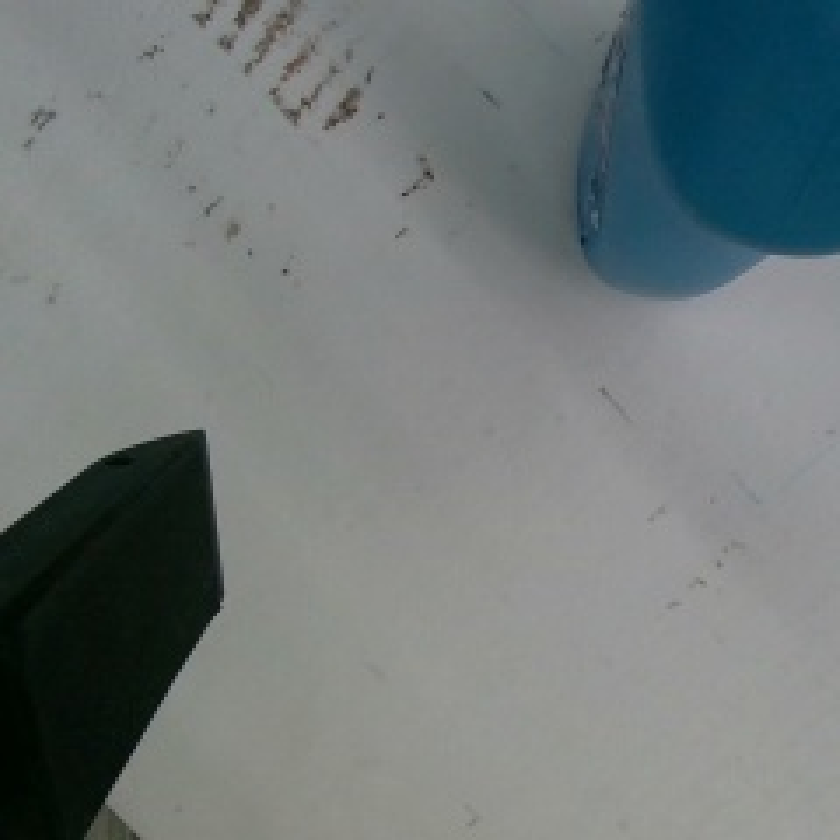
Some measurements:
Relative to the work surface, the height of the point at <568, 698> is zero inches.
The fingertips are six inches off the work surface.
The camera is ten inches above the work surface.
